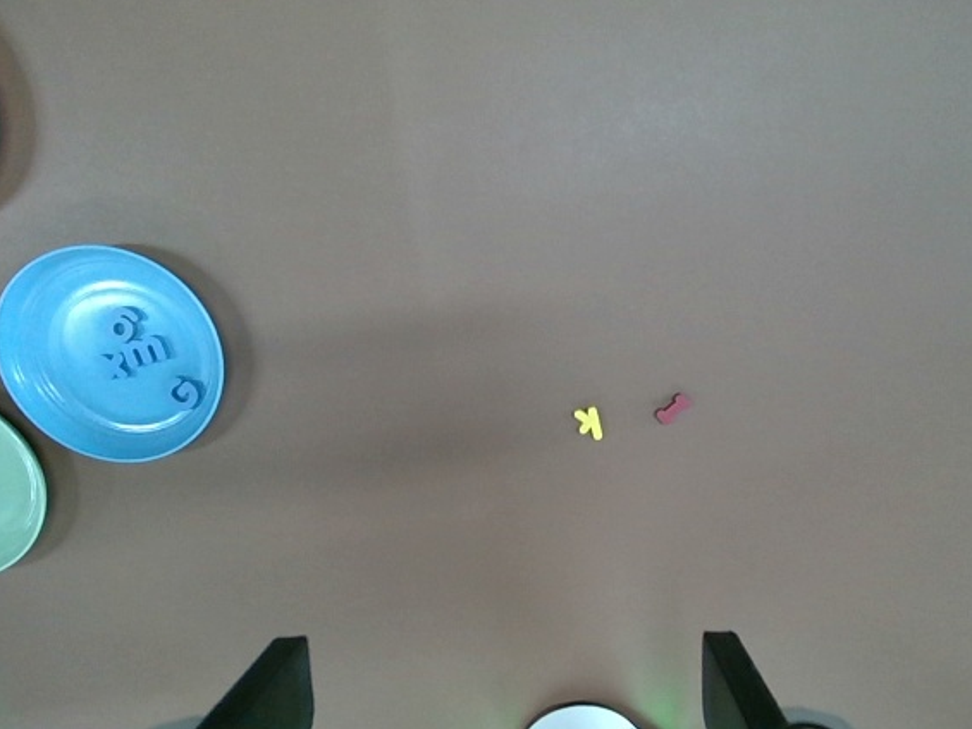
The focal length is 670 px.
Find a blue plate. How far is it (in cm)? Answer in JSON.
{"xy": [109, 348], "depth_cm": 60.4}
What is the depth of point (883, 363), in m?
0.644
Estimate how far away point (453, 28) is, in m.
0.548
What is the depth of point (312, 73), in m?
0.554
